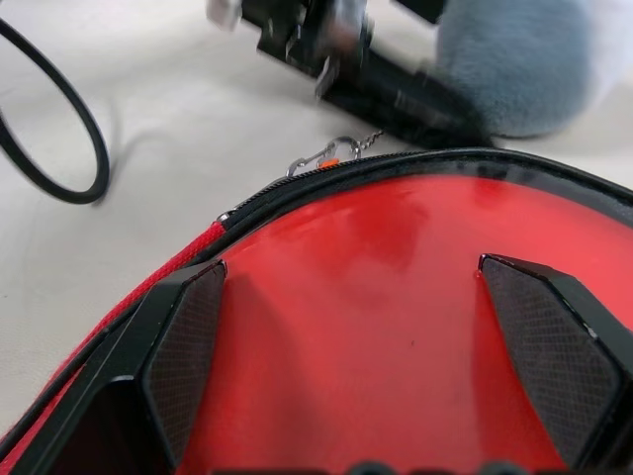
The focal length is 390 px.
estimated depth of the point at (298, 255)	0.112m.
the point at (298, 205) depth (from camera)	0.121m.
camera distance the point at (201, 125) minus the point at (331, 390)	0.092m.
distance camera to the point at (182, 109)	0.191m.
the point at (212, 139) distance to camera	0.175m.
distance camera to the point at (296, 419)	0.087m.
